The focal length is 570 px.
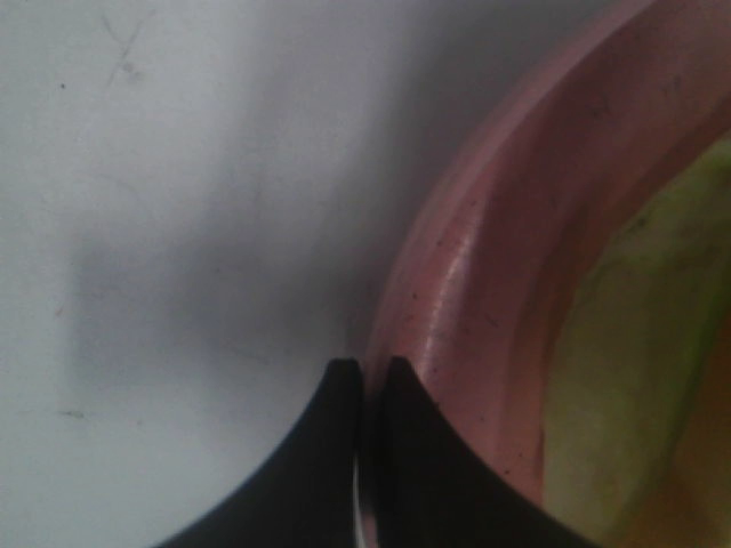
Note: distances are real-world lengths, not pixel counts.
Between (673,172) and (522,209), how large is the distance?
0.112 ft

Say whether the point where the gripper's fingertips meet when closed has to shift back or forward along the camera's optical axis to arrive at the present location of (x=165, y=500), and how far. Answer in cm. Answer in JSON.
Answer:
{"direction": "forward", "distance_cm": 2.5}

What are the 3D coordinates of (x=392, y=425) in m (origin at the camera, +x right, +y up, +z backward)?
(0.004, -0.027, -0.089)

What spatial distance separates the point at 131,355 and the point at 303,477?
7.5 centimetres

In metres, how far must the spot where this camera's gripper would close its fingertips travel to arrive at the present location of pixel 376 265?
0.032

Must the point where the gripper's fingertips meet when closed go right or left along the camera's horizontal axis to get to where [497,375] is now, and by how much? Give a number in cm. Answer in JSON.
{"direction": "right", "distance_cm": 3.1}

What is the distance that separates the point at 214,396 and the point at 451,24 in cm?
10.2

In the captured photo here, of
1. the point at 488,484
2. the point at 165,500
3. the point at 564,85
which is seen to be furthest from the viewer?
the point at 165,500

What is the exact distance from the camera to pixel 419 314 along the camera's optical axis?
12.5 cm

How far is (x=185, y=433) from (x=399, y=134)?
0.292 feet

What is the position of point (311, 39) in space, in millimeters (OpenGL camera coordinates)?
(-11, 44, -120)

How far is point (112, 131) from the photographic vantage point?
0.389 ft

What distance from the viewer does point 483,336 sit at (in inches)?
5.11

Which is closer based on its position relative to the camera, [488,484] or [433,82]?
[488,484]

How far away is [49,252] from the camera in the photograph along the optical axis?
0.123m

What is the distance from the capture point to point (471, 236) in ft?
0.403

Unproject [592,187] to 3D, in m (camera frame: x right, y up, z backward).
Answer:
(0.050, 0.014, -0.126)

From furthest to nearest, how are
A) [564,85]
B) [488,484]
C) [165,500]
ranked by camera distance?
[165,500]
[564,85]
[488,484]

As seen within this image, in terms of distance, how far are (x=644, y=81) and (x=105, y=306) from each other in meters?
0.127

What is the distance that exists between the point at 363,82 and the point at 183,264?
0.057 metres

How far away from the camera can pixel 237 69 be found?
11.9cm

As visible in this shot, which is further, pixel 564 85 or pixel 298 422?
pixel 564 85

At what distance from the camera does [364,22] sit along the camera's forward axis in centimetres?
12.1

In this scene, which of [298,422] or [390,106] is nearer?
[298,422]

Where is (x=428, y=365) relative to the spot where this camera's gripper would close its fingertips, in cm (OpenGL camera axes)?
(1.4, 0.6, -0.7)

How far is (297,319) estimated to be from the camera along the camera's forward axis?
13.7cm

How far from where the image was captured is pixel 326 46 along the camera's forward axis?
0.396 ft
